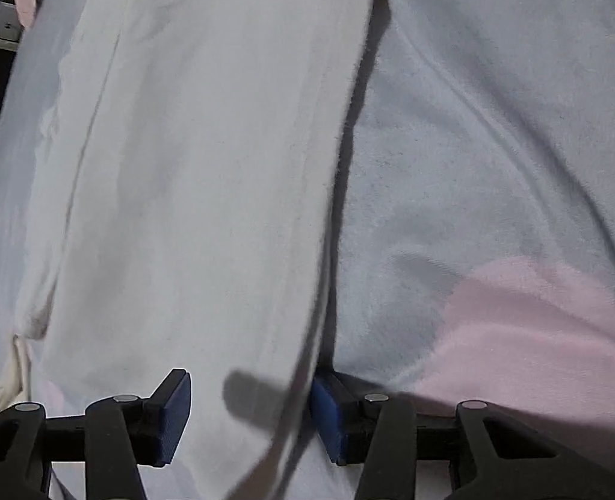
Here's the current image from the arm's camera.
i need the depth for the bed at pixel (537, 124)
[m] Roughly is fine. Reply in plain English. The bed at pixel (537, 124) is at a depth of 0.10 meters.
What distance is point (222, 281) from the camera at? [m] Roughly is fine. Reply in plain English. The depth of point (222, 281) is 0.17 meters.
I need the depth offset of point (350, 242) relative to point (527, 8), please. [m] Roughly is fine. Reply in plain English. The depth of point (350, 242) exceeds that of point (527, 8) by 0.04 meters.
